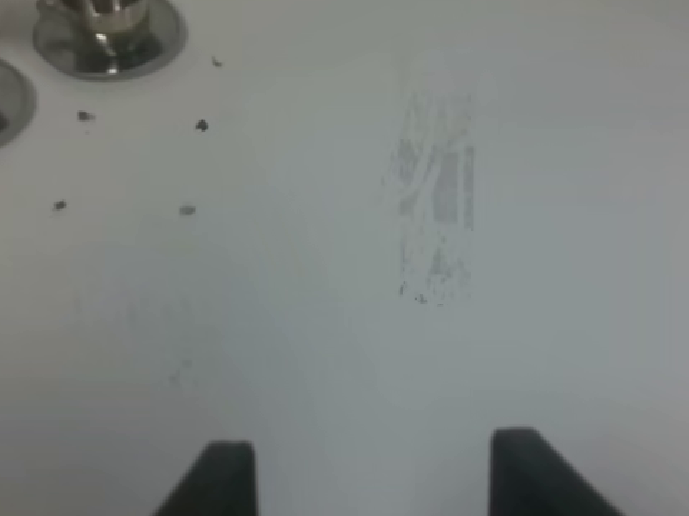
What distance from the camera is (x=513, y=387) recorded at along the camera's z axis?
1.353 ft

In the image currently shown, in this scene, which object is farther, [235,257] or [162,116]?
[162,116]

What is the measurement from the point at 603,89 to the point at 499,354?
0.224m

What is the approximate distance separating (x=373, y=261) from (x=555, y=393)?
0.115 metres

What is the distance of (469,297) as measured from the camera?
1.464 ft

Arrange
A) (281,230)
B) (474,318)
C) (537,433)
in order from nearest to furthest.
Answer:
1. (537,433)
2. (474,318)
3. (281,230)

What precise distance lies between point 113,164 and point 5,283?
0.098 m

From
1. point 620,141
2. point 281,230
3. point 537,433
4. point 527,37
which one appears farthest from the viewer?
point 527,37

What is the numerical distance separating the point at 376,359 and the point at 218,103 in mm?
211

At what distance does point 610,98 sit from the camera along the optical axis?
1.816ft

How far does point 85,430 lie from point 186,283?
0.305 feet

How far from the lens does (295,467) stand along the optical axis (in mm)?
382

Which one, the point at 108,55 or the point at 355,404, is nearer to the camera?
the point at 355,404

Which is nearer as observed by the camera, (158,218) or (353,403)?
(353,403)

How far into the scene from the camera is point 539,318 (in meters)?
0.439

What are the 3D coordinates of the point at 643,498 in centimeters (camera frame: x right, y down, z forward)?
(13.0, 10.4, 37.9)

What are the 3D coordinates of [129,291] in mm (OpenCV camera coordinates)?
(-111, 17, 443)

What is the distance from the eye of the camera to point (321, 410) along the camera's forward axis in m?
0.401

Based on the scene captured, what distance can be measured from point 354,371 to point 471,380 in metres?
0.056

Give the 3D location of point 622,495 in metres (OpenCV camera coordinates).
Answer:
(0.121, 0.103, 0.380)

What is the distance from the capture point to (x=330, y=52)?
0.576 meters

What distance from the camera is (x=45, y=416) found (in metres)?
0.395

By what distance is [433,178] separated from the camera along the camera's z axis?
501 millimetres
